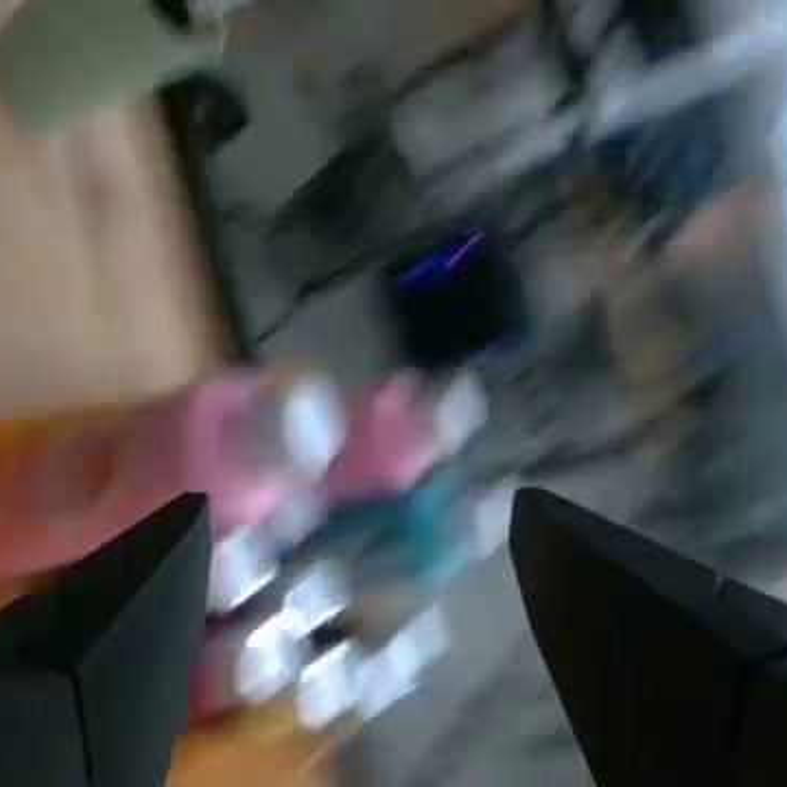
Relative to the gripper, is the tall pink bottle seen at (x=241, y=433) on the left?
Answer: yes
Depth estimate for the tall pink bottle seen at (x=241, y=433), please.
Answer: ~210 millimetres
